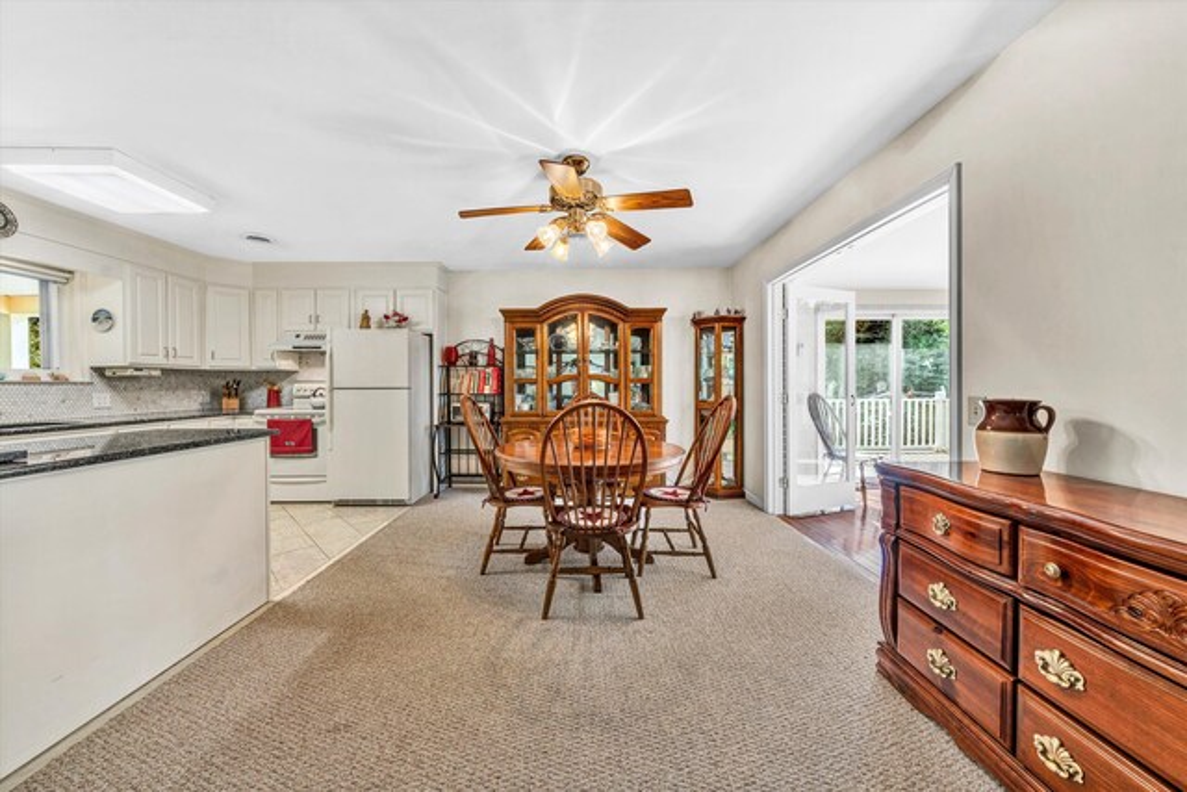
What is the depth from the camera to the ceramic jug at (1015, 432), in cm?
134.7
